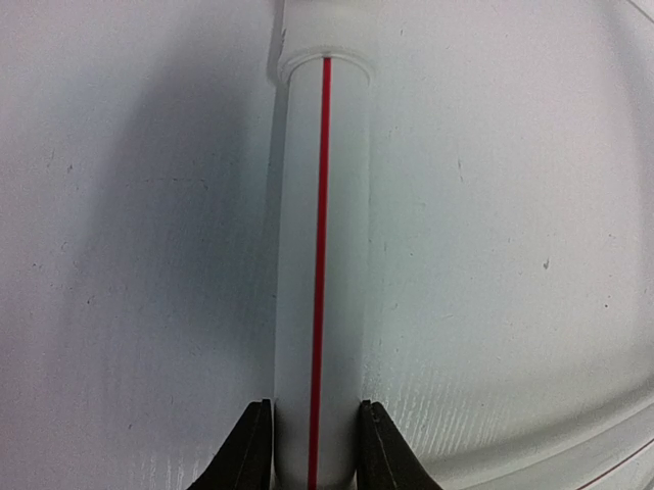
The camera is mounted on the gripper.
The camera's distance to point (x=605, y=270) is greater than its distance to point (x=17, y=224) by 1.8 in.
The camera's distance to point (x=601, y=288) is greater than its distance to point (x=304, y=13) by 1.7 in.
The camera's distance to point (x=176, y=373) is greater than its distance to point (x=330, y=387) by 0.8 in.
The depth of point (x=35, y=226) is 3.9 in.
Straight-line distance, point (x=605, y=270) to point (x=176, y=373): 8.3 in.
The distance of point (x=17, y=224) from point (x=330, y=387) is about 5.0 in.
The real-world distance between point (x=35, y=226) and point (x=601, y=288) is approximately 10.3 in.
